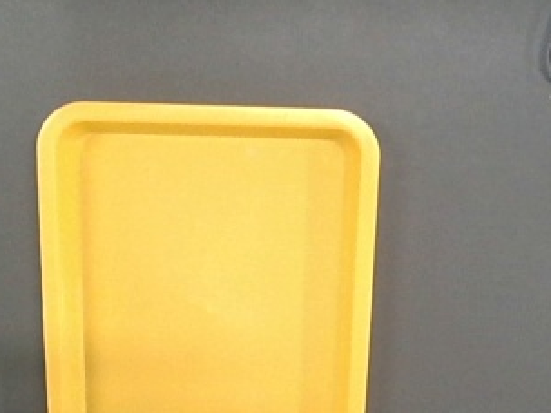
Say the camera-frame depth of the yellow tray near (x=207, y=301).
approx. 0.591 m
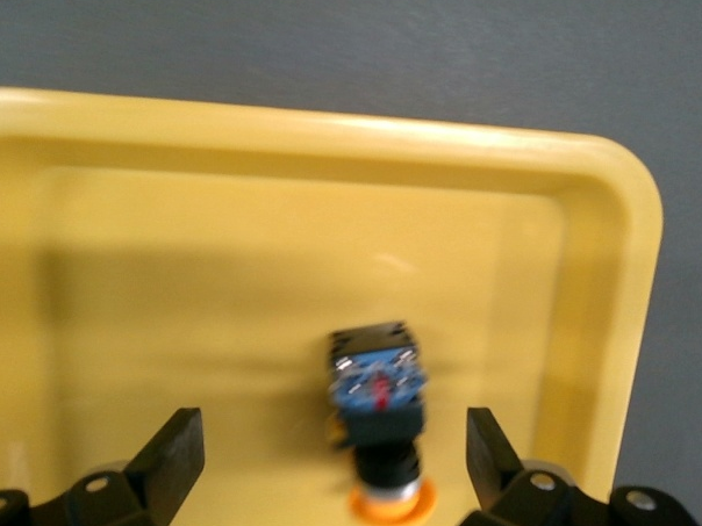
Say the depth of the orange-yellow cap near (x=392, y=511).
approx. 0.184 m
